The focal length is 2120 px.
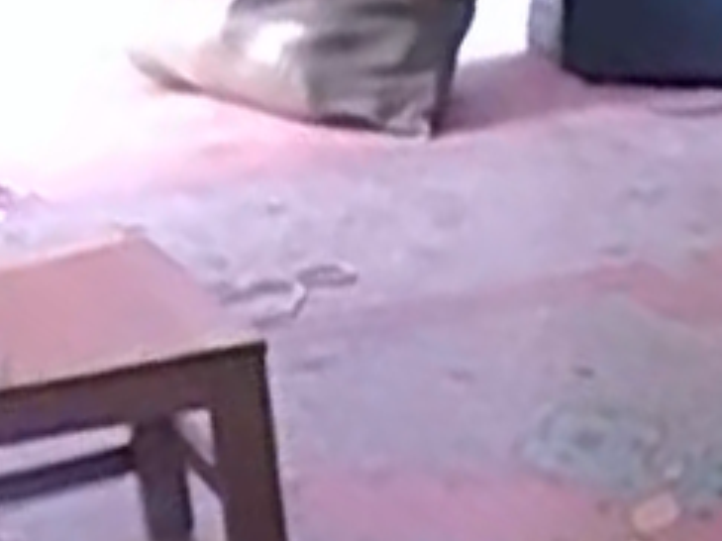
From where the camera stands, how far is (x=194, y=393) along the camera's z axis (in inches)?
58.97

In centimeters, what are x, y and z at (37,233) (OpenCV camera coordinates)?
(-41.2, -4.8, 268.1)

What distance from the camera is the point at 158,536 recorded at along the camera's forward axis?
1.724 meters

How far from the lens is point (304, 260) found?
2.503 meters

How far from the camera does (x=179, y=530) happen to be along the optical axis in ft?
5.635

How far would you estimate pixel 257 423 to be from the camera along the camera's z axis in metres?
1.506

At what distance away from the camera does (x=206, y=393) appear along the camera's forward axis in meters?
1.486

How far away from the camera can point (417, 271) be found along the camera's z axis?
2.607m

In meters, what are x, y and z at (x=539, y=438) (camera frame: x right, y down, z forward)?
(0.168, 0.159, 2.023)

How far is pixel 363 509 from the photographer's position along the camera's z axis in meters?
1.849

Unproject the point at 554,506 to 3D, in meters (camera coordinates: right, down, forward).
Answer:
(0.168, 0.207, 1.869)

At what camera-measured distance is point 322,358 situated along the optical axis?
212.5 cm
